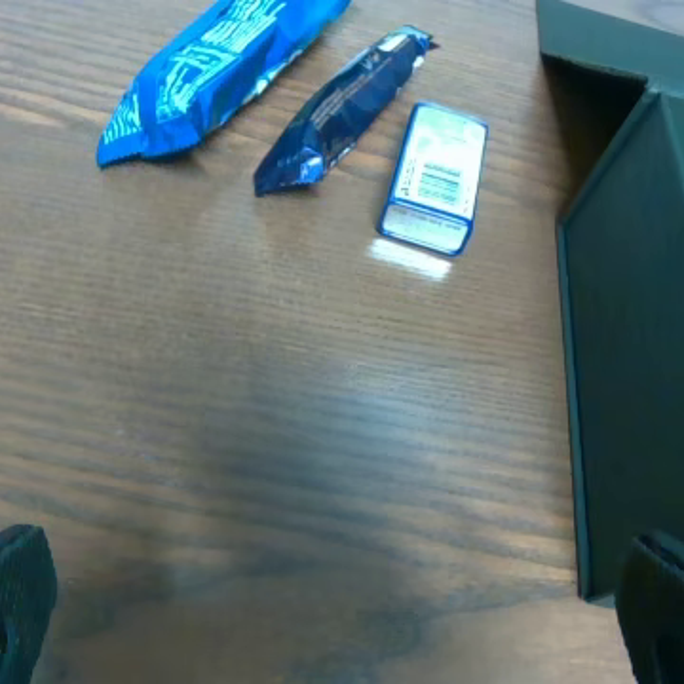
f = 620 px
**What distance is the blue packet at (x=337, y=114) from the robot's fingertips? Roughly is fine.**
Approx. 23 centimeters.

